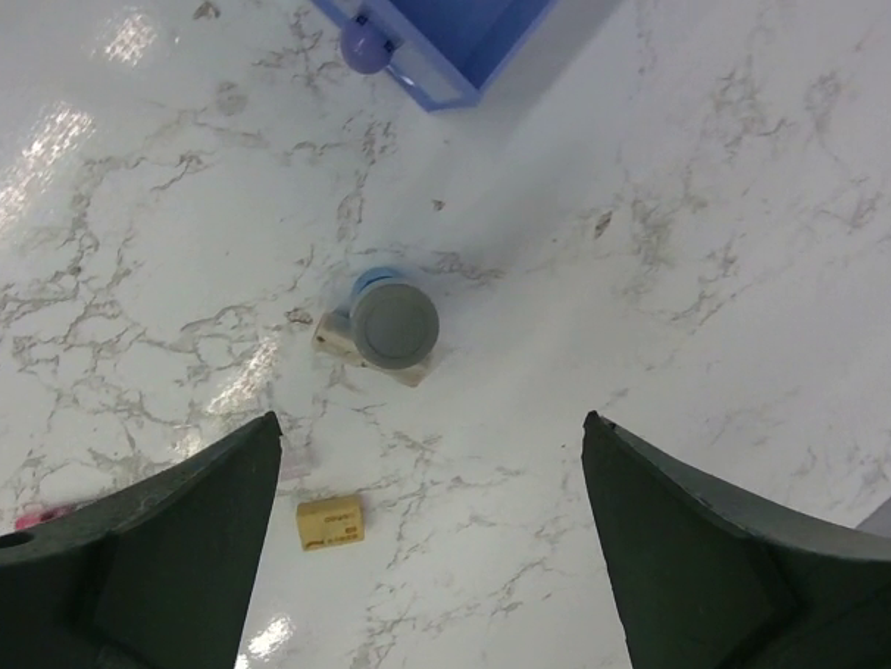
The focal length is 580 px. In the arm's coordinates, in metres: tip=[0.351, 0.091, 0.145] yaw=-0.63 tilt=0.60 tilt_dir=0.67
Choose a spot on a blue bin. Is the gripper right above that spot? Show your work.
Blue bin: pixel (447, 69)
Going straight down, the gripper lands at: (398, 357)
Gap right in the image ~ 0.016 m
Gap up in the image ~ 0.096 m
Image right, in the arm's axes = (cos(yaw), sin(yaw)) = (cos(-0.63), sin(-0.63)) = (0.808, -0.589)
Image up, in the arm's axes = (-sin(yaw), cos(yaw)) = (0.589, 0.808)
Move = gap right * image right + gap up * image up = 0.016 * (0.808, -0.589) + 0.096 * (0.589, 0.808) = (0.069, 0.068) m
Goal = tip + move = (0.351, 0.091) + (0.069, 0.068) = (0.420, 0.159) m
Length of the move = sqrt(0.069**2 + 0.068**2) = 0.097 m
Lined up (within 0.02 m)? 0.097 >= 0.02, so no
